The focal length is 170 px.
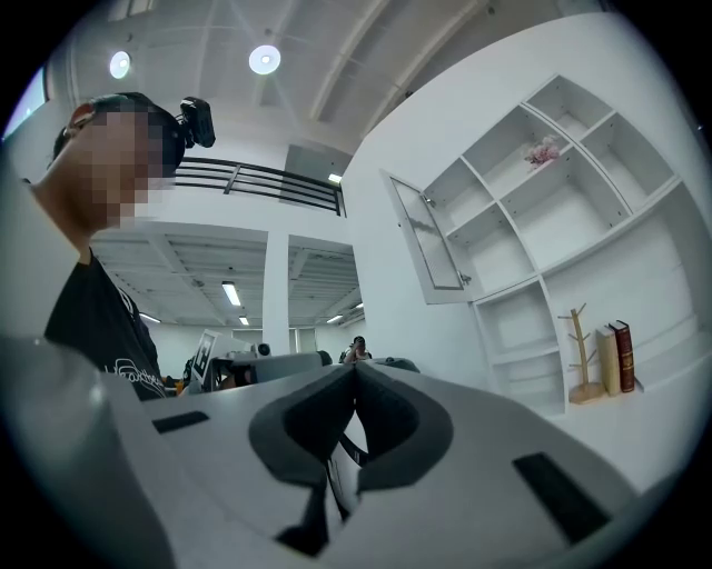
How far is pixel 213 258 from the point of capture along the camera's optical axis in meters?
2.169

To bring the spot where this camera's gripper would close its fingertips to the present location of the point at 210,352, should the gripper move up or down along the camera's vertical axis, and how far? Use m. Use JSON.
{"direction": "down", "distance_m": 0.029}

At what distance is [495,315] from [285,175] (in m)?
2.956

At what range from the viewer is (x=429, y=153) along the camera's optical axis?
41.33 inches

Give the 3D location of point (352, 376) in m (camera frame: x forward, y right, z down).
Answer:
(0.099, -0.003, 0.060)

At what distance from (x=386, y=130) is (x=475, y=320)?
7.049 ft

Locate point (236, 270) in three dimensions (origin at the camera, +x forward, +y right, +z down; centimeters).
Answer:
(257.5, -208.4, -20.3)

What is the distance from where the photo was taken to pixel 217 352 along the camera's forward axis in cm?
15.4

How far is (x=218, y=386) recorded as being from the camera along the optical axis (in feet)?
0.444

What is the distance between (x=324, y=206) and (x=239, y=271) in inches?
72.81

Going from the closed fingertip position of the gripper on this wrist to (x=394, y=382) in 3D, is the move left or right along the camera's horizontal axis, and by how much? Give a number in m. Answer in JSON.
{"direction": "right", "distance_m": 0.027}

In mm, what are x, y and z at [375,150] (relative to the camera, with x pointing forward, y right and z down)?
(1726, 235, -1595)

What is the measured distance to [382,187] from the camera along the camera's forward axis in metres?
1.576

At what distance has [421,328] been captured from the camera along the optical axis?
108.4cm

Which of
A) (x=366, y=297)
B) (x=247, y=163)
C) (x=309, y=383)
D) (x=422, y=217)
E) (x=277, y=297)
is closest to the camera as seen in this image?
(x=309, y=383)

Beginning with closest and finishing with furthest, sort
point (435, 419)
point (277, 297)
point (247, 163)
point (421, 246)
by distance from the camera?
point (435, 419), point (421, 246), point (277, 297), point (247, 163)

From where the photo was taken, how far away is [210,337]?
0.555 feet

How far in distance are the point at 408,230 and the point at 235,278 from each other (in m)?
3.117

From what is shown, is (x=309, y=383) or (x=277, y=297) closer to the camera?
(x=309, y=383)

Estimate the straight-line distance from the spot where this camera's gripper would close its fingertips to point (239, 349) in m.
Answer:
0.170

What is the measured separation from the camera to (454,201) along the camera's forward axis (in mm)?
889

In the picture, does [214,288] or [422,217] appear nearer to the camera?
[422,217]

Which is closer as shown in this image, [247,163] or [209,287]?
[247,163]

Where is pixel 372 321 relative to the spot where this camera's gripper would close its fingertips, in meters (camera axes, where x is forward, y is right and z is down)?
(1.481, 0.161, 0.327)

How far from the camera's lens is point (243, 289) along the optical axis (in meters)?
3.148

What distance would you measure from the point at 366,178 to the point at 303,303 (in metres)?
3.710

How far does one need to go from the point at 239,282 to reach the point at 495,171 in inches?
148.61
